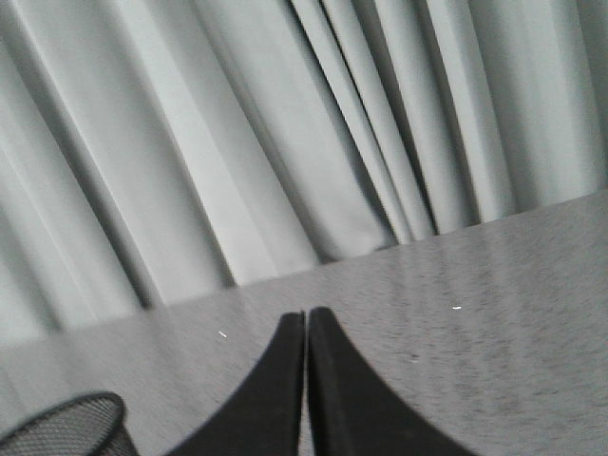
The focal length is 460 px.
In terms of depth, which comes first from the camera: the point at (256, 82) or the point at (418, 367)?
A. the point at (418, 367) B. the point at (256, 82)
A
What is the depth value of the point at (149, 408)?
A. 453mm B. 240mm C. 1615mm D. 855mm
A
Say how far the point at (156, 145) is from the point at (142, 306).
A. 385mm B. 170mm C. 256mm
C
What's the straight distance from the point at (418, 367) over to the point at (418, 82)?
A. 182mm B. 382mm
B
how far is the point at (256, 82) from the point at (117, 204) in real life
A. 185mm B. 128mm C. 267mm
C
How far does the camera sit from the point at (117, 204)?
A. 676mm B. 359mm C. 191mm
A
